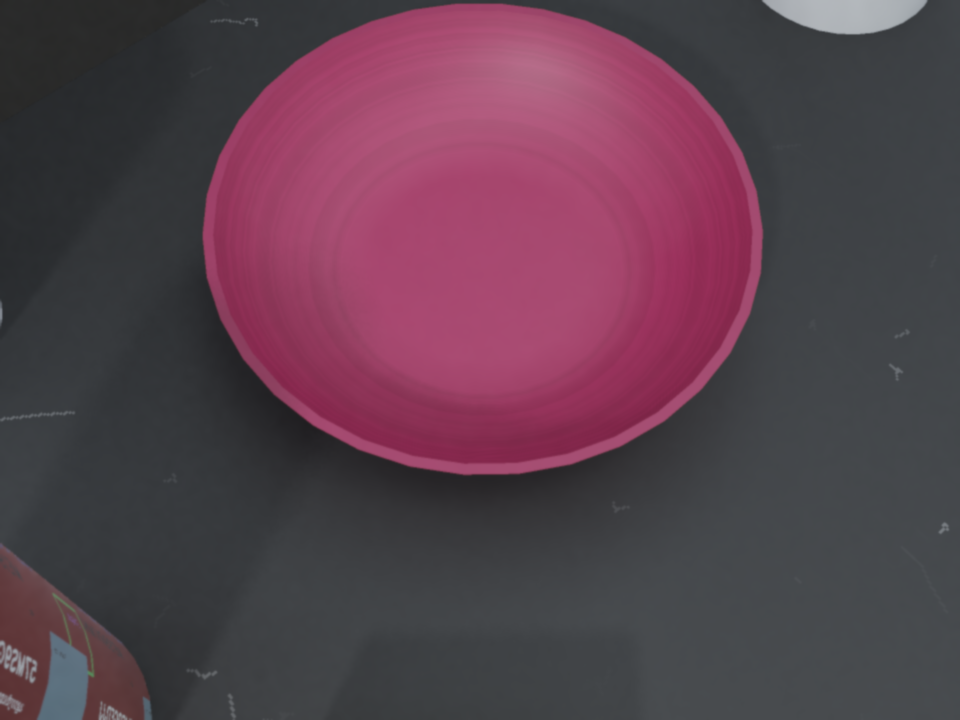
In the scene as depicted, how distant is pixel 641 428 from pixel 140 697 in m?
0.149

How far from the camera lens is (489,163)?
379mm

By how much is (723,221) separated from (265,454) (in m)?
0.156

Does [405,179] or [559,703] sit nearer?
[559,703]

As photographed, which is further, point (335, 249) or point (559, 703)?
point (335, 249)

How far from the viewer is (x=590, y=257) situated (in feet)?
1.191

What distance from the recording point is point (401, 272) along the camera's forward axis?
359mm

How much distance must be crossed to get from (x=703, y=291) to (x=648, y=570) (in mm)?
86

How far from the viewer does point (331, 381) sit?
32.9 centimetres

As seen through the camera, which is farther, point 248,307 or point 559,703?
point 248,307

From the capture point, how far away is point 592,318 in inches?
13.90

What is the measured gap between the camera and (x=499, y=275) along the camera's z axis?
1.179ft

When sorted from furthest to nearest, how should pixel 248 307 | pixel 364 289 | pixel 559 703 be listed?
pixel 364 289 > pixel 248 307 > pixel 559 703

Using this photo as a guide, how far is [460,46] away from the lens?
1.232ft

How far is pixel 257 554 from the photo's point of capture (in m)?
0.321

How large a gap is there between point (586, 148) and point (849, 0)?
0.371 ft

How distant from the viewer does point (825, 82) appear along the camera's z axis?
402 millimetres

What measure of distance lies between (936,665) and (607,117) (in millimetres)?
196

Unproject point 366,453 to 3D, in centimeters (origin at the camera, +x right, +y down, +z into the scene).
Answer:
(-3.4, 2.8, 33.6)

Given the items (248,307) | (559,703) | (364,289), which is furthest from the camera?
(364,289)

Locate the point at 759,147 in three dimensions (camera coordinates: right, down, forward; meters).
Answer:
(0.097, -0.074, 0.389)

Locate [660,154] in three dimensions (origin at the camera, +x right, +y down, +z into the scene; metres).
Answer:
(0.059, -0.067, 0.365)

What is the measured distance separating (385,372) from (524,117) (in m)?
0.104
